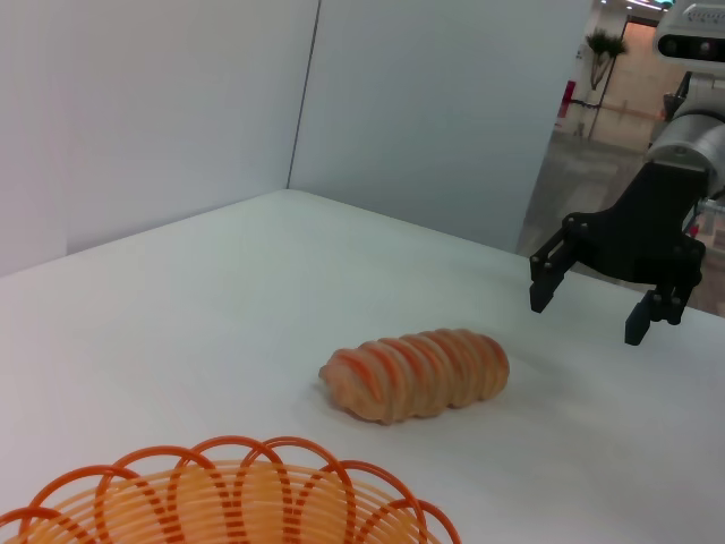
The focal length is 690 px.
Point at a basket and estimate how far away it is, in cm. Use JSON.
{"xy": [247, 501], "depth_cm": 31.2}
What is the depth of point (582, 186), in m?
3.799
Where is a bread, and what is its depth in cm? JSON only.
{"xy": [389, 380], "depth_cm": 41.6}
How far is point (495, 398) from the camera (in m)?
0.486
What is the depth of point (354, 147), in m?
0.883
